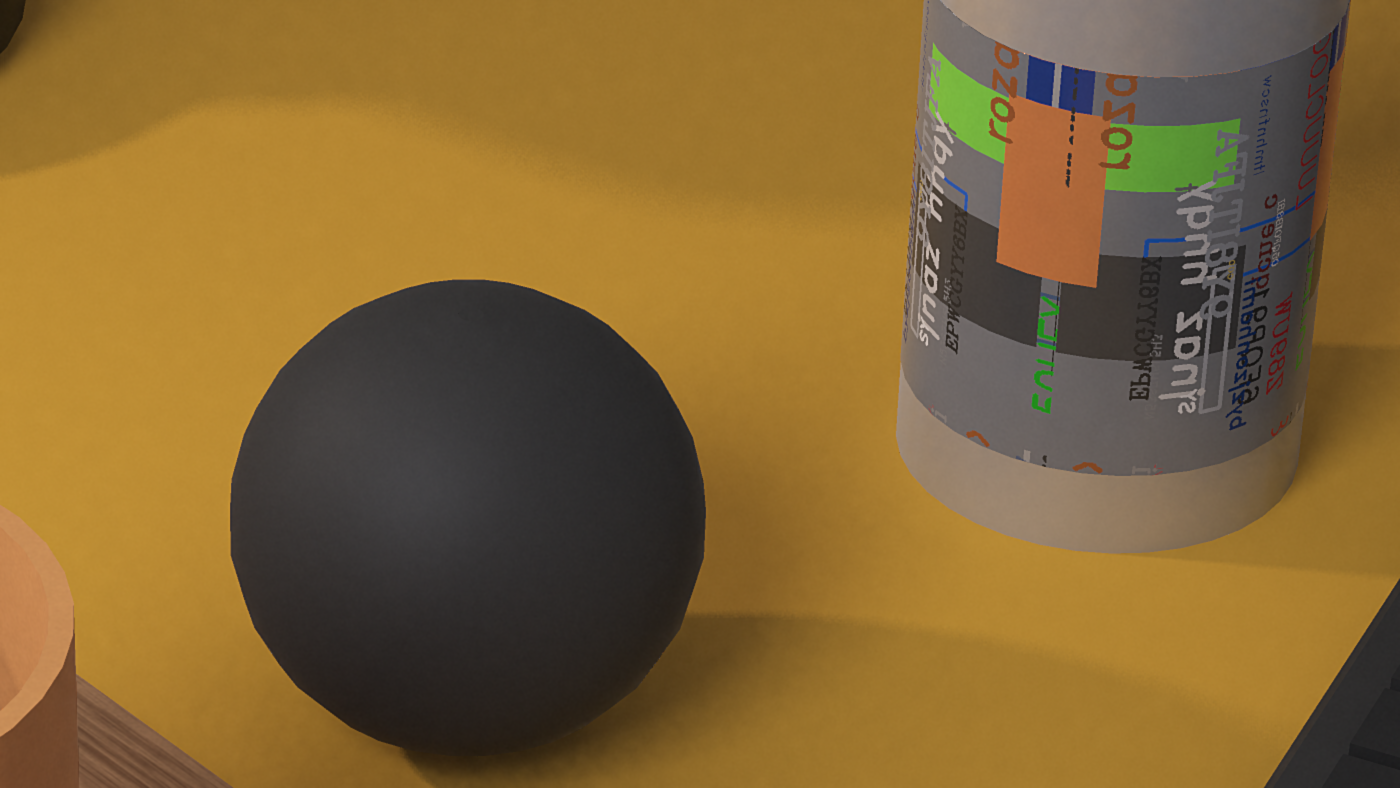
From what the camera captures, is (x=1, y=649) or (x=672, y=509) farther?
(x=672, y=509)

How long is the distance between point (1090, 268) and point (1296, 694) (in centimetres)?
7.4

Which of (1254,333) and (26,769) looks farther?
(1254,333)

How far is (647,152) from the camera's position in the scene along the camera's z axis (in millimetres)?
981

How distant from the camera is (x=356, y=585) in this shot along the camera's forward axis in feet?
2.567

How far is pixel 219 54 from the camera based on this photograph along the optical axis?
1.006 m

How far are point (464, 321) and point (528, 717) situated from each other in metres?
0.059

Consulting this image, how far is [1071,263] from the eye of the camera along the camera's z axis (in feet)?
2.785

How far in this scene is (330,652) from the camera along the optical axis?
790 mm

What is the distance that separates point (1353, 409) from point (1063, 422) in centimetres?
7.4

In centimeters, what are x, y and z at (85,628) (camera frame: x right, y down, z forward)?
(-9.6, 3.7, 84.8)

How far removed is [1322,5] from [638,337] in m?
0.148

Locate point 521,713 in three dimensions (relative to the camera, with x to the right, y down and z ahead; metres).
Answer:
(-0.026, 0.047, 0.793)

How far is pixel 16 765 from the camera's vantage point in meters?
0.633

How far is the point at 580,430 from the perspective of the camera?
0.785 meters

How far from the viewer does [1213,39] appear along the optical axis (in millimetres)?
827

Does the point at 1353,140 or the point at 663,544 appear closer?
the point at 663,544
